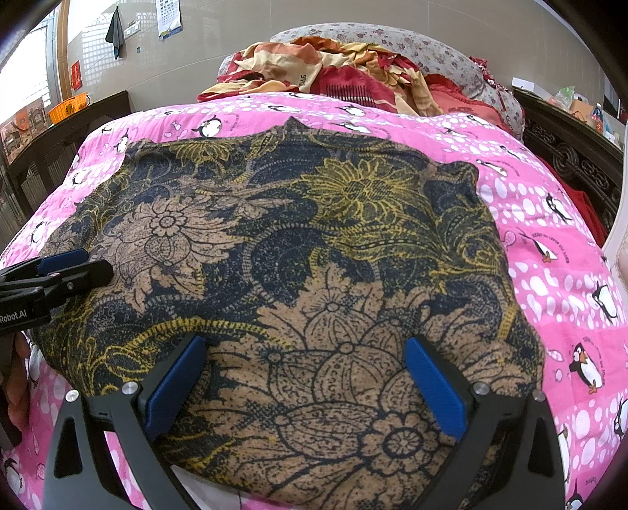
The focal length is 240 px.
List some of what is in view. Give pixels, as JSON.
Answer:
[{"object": "floral pillow", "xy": [393, 43]}, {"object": "pink penguin-print bed cover", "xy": [569, 275]}]

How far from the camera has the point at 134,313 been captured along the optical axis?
4.07 inches

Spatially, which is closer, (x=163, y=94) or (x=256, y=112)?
(x=256, y=112)

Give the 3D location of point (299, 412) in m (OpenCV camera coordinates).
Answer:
(-0.002, 0.060, 0.087)

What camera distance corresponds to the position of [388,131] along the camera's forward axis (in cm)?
24.4

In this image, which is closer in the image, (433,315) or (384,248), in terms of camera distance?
(433,315)

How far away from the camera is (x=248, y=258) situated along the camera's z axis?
137 millimetres

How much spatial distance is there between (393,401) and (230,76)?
788 millimetres

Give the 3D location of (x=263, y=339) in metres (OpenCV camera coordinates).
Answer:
(-0.019, 0.033, 0.108)

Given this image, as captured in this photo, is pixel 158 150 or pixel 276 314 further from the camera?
pixel 158 150

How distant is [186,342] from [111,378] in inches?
2.15

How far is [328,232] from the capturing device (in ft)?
0.504

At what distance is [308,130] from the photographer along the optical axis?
0.215 metres

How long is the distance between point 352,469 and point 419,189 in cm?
19.3

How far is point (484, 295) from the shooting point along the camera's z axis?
105mm

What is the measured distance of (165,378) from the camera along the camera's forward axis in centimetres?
7.0

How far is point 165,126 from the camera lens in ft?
0.897

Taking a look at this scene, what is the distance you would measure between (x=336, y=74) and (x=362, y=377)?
31.01 inches
